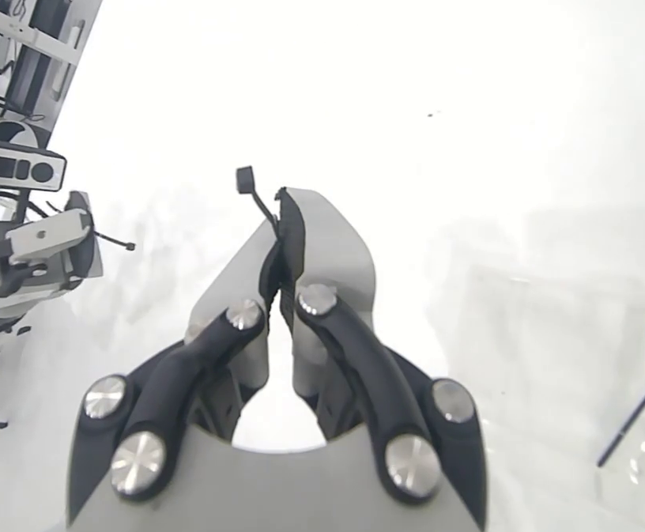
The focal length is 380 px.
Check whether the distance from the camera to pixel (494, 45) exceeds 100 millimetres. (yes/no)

Yes.

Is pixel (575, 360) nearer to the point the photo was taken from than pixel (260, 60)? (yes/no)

Yes.

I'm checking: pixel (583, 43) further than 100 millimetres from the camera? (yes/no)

Yes.

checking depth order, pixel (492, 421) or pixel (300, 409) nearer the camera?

The nearer one is pixel (492, 421).

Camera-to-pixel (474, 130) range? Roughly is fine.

Around 243 millimetres.

